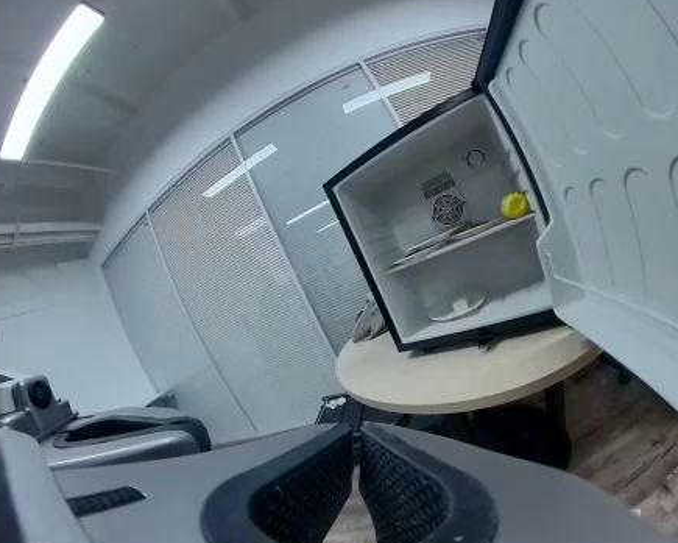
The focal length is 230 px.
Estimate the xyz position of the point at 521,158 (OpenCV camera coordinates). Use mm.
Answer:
(284, -192, 307)

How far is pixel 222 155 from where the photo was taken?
1.796 metres

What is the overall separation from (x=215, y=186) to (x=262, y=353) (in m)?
1.409

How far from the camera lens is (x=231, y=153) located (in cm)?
177.8

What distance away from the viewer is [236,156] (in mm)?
1769

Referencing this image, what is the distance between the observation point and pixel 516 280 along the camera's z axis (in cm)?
52.6

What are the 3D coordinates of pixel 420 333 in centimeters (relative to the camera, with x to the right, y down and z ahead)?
(20.0, 14.9, 54.3)

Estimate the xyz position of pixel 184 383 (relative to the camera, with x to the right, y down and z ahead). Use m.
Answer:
(-1.601, 1.077, 2.013)

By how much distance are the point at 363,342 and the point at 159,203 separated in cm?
229.5

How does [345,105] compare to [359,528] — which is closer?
[359,528]

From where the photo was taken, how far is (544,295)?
38.8 centimetres

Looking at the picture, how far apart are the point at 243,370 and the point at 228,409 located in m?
0.529

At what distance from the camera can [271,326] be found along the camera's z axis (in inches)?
69.34

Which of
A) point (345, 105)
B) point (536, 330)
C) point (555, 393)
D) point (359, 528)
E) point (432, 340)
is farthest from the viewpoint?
point (345, 105)

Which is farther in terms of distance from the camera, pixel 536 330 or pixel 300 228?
pixel 300 228

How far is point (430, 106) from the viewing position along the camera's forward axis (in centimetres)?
145.9

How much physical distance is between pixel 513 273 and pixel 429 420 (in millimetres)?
914

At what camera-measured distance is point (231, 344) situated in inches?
72.88

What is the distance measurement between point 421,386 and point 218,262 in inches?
72.63

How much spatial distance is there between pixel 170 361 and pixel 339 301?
1895 millimetres

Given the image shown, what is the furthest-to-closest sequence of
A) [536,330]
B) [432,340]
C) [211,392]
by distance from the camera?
[211,392] > [432,340] > [536,330]

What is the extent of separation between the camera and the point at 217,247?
1.833 metres
